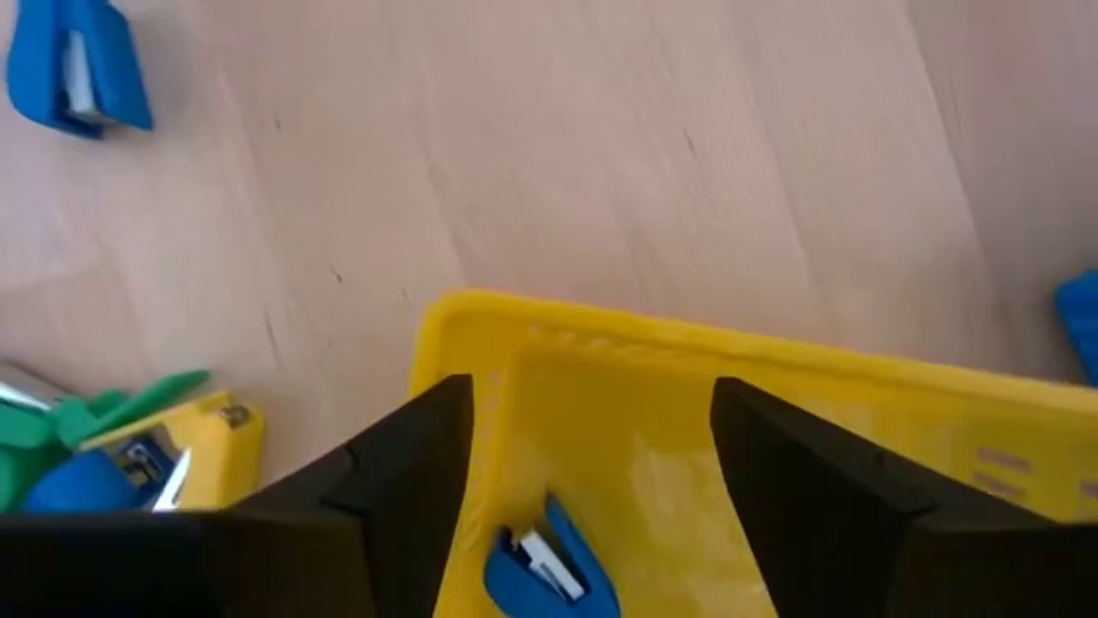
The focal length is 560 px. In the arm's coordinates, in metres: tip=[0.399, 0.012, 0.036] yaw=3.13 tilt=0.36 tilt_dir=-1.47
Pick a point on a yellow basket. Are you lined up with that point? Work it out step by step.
Yellow basket: pixel (592, 376)
Going straight down, the gripper lands at: (593, 377)
Offset right in the picture ≈ 0.000 m
Offset up in the picture ≈ 0.000 m
Picture right, in the arm's axes = (cos(yaw), sin(yaw)) = (cos(3.13), sin(3.13)) = (-1.000, 0.012)
Picture up, in the arm's axes = (-sin(yaw), cos(yaw)) = (-0.012, -1.000)
Move = offset right × picture right + offset up × picture up = 0.000 × (-1.000, 0.012) + 0.000 × (-0.012, -1.000) = (0.000, 0.000) m
Target = tip + move = (0.399, 0.012) + (0.000, 0.000) = (0.399, 0.012) m
Length of the move = √(0.000² + 0.000²) = 0.000 m
Lined up (within 0.02 m)? 0.000 < 0.02, so yes
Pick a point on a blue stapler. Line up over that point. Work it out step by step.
Blue stapler: pixel (74, 71)
Going straight down, the gripper lands at: (593, 377)
Offset right in the picture ≈ -0.138 m
Offset up in the picture ≈ 0.082 m
Picture right, in the arm's axes = (cos(yaw), sin(yaw)) = (cos(3.13), sin(3.13)) = (-1.000, 0.012)
Picture up, in the arm's axes = (-sin(yaw), cos(yaw)) = (-0.012, -1.000)
Move = offset right × picture right + offset up × picture up = -0.138 × (-1.000, 0.012) + 0.082 × (-0.012, -1.000) = (0.137, -0.084) m
Target = tip + move = (0.399, 0.012) + (0.137, -0.084) = (0.536, -0.072) m
Length of the move = √(0.137² + (-0.084)²) = 0.161 m
Lined up to begin with (within 0.02 m)? 0.161 ≥ 0.02, so no
